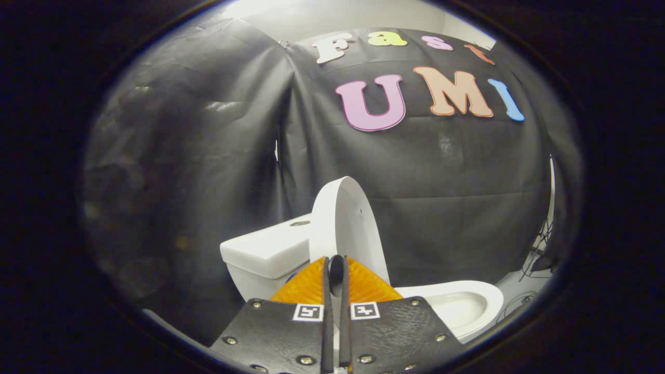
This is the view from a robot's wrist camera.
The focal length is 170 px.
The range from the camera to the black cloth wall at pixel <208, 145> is 42.5 centimetres.
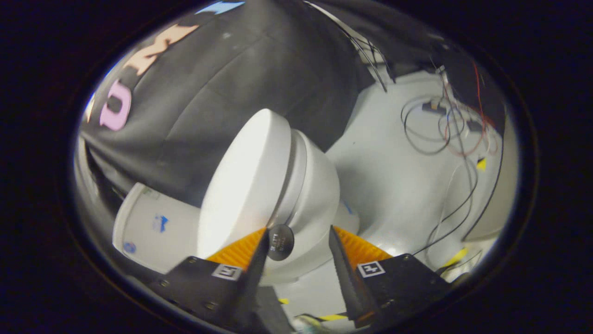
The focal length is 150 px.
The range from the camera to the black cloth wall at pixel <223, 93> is 45.9 centimetres.
